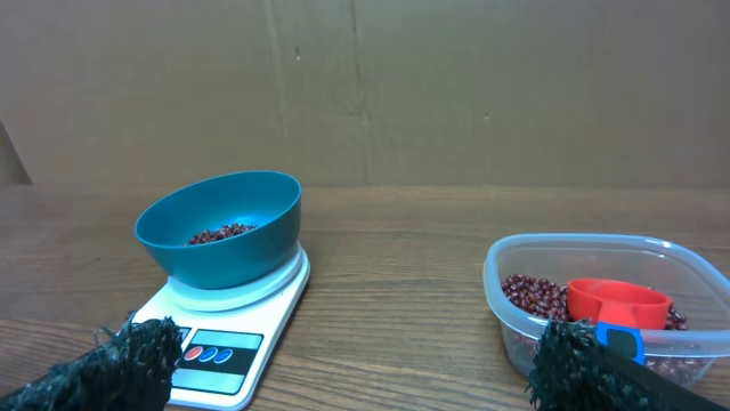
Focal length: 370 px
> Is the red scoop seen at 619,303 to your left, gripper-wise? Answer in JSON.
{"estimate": false}
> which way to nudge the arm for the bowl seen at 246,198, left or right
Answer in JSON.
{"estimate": "left"}
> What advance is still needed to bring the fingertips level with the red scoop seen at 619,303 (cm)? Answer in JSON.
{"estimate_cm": 13.0}
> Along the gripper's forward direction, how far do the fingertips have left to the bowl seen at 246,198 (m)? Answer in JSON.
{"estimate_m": 0.350}
